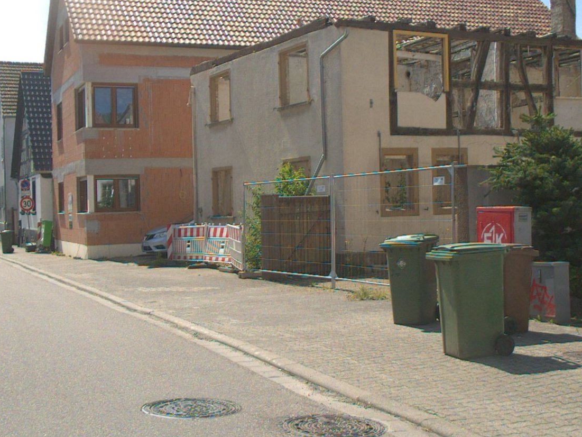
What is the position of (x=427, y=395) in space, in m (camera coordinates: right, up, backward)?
(1.08, -1.34, -6.89)

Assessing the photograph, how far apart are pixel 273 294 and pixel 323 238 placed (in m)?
3.74

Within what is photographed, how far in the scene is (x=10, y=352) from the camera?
9135 millimetres

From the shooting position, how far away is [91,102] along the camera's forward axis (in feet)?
93.4

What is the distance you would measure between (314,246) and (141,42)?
517 inches

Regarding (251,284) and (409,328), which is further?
(251,284)

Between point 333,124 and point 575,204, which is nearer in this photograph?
point 575,204

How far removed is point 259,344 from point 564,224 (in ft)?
15.8

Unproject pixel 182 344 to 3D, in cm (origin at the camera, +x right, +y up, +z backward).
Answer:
(-128, -140, -997)

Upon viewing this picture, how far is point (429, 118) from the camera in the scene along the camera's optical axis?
19.7 meters

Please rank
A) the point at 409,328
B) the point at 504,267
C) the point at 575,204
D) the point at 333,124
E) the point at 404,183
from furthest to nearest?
1. the point at 404,183
2. the point at 333,124
3. the point at 575,204
4. the point at 409,328
5. the point at 504,267

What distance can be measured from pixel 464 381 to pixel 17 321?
693 cm

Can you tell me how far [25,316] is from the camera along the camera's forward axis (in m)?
12.9

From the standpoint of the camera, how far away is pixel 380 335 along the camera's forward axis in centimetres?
996

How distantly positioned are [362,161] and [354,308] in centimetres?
660

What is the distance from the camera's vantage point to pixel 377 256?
1893 cm

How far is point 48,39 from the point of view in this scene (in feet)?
112

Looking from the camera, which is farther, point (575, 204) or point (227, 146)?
point (227, 146)

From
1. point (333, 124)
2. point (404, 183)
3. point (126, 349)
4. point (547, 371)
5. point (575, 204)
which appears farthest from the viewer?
point (404, 183)

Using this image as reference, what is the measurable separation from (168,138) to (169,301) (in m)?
15.0

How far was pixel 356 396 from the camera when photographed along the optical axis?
718cm

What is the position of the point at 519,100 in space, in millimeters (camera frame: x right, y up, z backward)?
(6622, 3278, -25064)

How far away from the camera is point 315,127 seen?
1955cm
